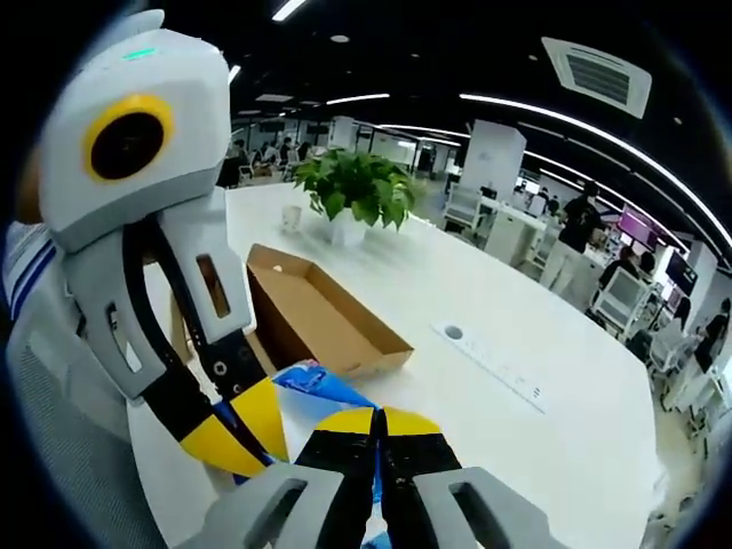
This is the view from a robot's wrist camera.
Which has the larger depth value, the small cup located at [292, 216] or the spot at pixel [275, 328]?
Probably the small cup located at [292, 216].
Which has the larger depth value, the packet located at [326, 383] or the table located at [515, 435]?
Probably the table.
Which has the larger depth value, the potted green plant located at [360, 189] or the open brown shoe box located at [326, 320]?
Probably the potted green plant.
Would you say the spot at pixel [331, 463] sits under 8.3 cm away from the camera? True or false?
True.
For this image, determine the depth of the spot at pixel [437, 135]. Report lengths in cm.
484.1 cm or so.
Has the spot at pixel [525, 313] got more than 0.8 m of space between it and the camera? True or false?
False.
